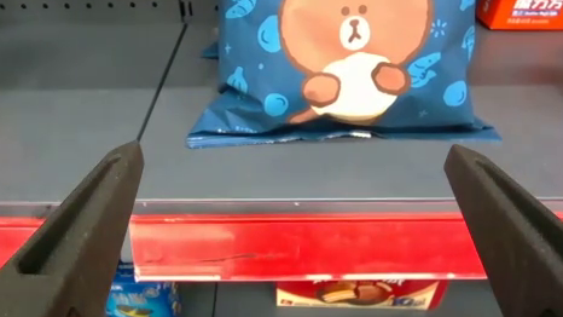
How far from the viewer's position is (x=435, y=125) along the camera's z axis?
10.93 inches

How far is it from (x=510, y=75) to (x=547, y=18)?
0.129m

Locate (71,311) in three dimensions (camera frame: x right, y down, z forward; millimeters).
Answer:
(-40, 29, 74)

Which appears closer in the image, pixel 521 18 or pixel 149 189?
pixel 149 189

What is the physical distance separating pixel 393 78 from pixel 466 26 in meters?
0.053

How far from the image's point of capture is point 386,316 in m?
0.598

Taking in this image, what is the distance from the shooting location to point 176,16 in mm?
459

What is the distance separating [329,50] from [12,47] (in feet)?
1.114

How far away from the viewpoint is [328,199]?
0.765ft

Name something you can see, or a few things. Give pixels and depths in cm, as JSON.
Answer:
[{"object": "blue bear-print snack bag", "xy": [349, 41], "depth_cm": 26.4}]

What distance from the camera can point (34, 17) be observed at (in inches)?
17.75

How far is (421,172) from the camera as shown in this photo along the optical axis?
252 mm

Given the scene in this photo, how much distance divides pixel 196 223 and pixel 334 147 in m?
0.107

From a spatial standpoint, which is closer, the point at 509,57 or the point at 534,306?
the point at 534,306

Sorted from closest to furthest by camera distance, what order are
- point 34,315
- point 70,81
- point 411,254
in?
1. point 34,315
2. point 411,254
3. point 70,81

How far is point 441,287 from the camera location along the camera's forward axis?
0.583 metres

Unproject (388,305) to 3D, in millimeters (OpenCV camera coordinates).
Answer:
(164, 227, 607)

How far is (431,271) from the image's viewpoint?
0.239 m
